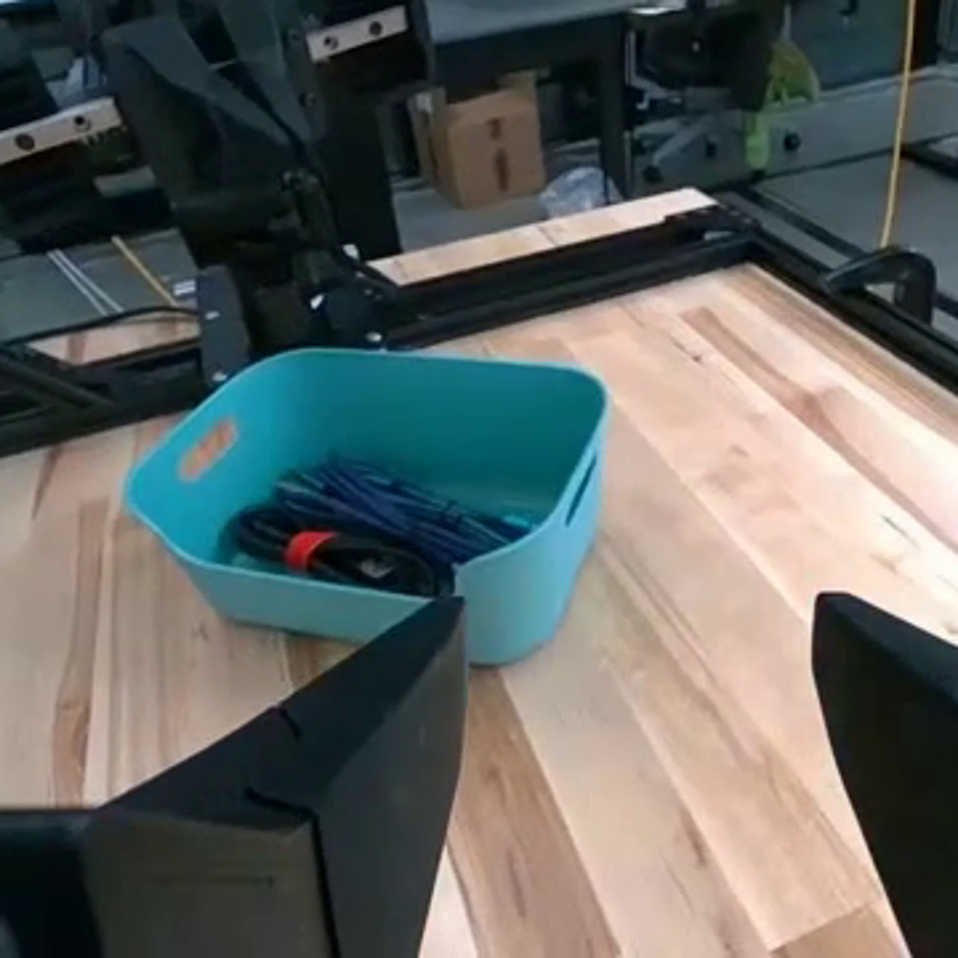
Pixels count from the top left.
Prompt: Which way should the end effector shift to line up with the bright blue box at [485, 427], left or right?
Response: Left

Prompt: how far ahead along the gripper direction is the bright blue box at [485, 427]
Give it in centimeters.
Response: 33.7 centimeters

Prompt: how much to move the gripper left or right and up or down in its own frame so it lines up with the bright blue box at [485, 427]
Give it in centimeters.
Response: Left: 5.6 centimeters; down: 7.9 centimeters

